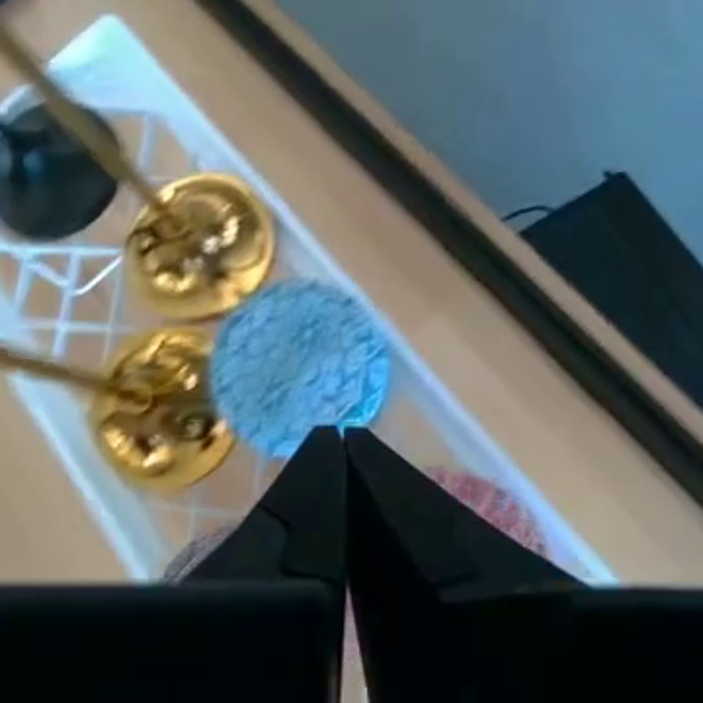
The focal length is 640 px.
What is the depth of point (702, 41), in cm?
121.8
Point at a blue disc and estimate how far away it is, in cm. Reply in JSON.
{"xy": [299, 358], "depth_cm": 21.5}
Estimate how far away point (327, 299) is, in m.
0.219
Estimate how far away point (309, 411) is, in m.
0.210
